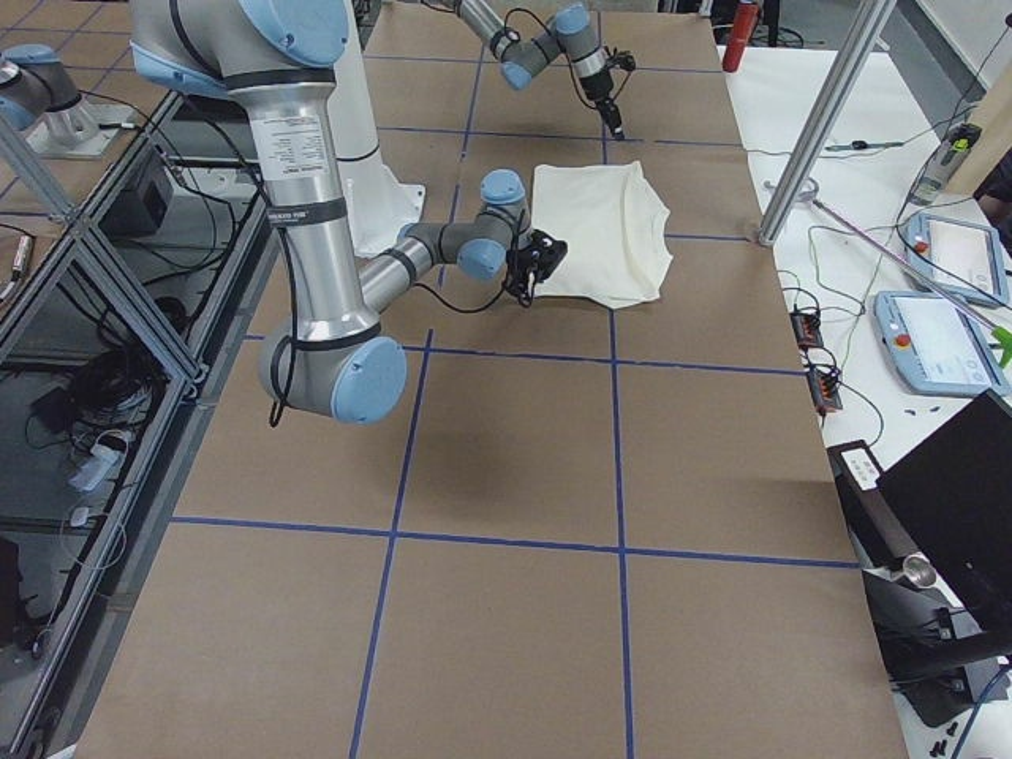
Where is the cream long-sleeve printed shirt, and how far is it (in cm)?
(612, 222), 147.4 cm
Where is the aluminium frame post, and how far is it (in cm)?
(867, 27), 101.3 cm
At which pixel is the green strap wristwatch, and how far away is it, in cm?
(854, 144), 187.0 cm
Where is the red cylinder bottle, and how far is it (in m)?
(743, 26), 1.989 m
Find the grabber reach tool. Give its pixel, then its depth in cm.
(811, 188), 172.9 cm
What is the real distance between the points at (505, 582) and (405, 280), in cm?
53.8
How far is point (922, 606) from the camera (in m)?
1.014
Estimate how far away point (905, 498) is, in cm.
96.5
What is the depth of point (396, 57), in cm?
196.3
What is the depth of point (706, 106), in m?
1.798
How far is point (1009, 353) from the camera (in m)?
1.302
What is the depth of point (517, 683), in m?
0.890
